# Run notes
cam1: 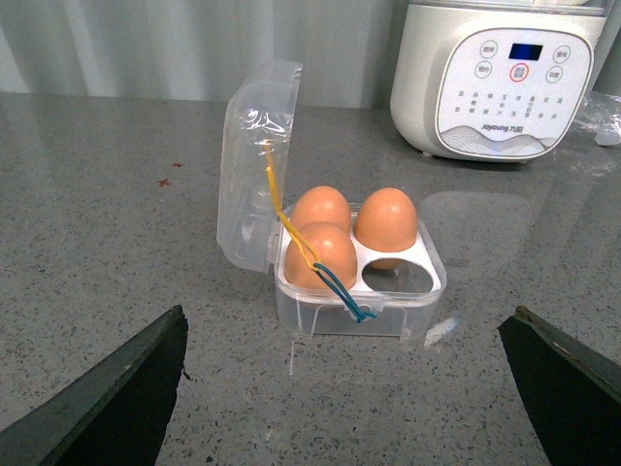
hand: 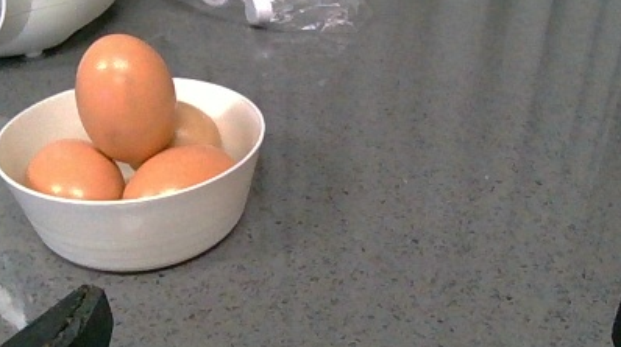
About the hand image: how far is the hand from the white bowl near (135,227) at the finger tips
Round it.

Looks like 16 cm.

